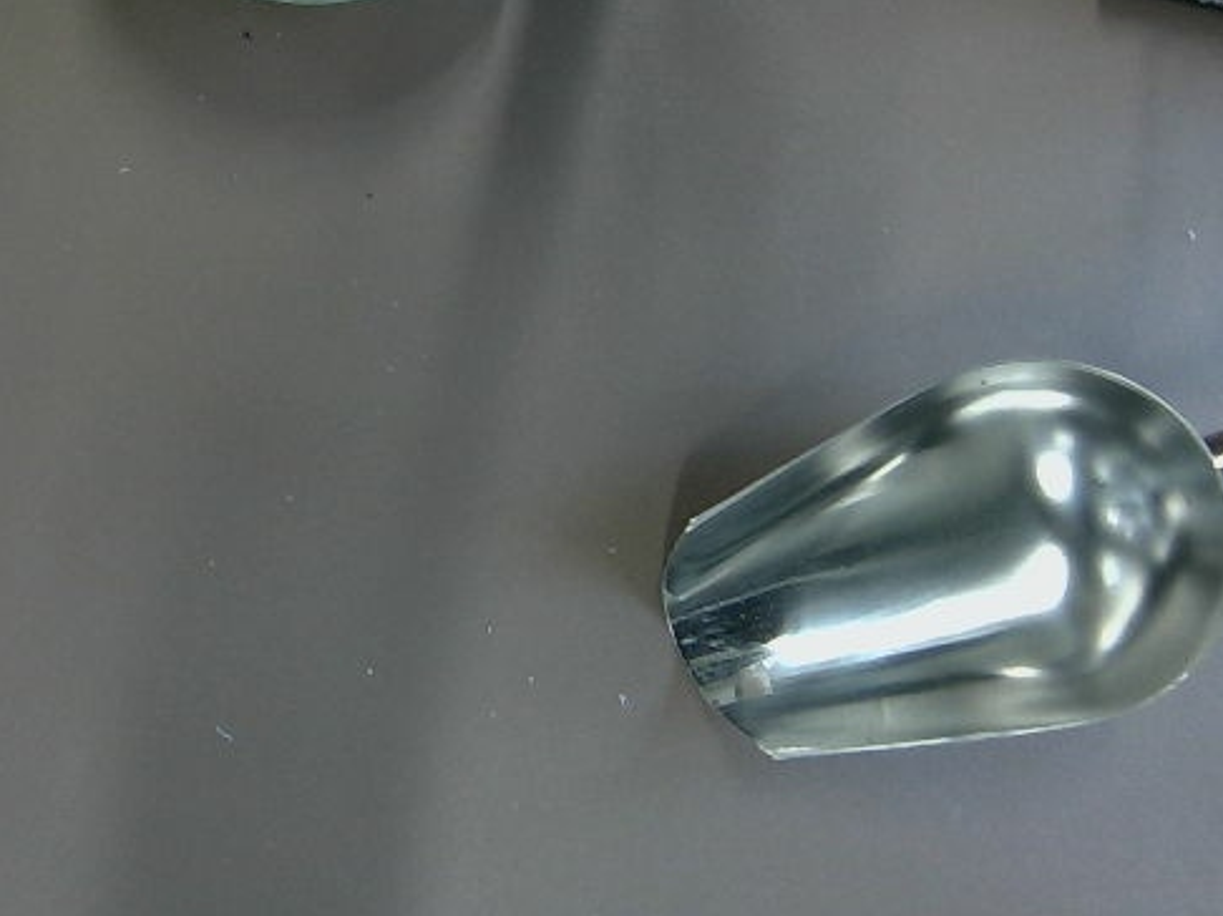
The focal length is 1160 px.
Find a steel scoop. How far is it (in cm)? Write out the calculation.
Pixel: (965, 567)
Edge pixels: (946, 384), (990, 736)
Size in the image = √((990 - 946)² + (736 - 384)²) = 355 px
Real size ≈ 10.0 cm
Depth = focal length · real size / size in the image = 1160 · 10.0 / 355 = 32.7 cm
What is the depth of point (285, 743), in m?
0.347
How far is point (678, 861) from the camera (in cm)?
34.1
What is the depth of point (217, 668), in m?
0.350
